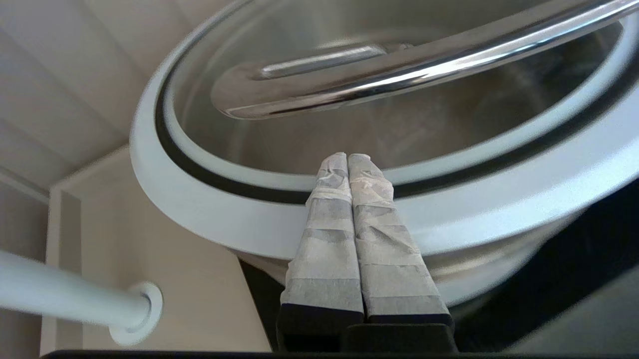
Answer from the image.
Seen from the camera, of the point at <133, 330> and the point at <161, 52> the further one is the point at <161, 52>.
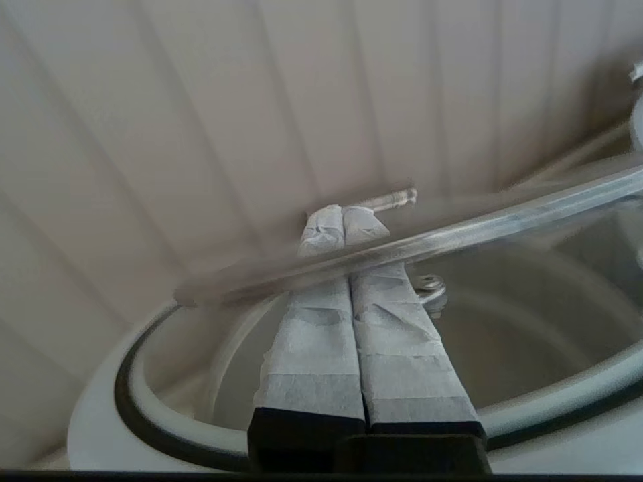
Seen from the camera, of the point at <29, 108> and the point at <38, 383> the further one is the point at <38, 383>.
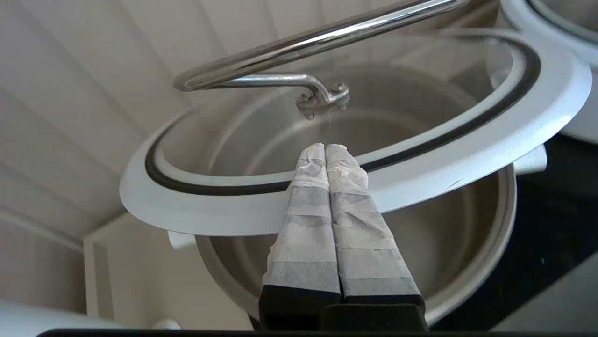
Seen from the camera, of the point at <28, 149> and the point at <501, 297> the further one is the point at <28, 149>.
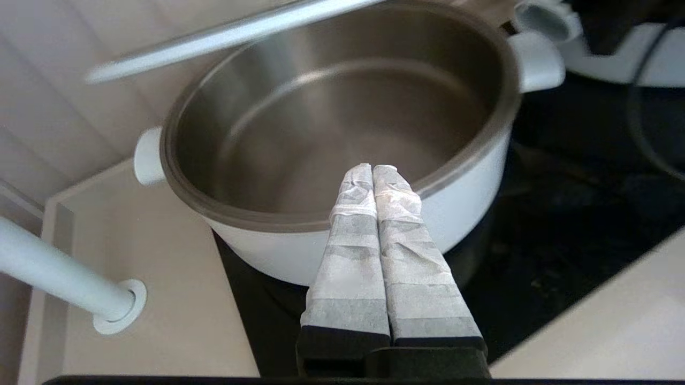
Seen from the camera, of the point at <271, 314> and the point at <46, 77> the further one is the point at <46, 77>.
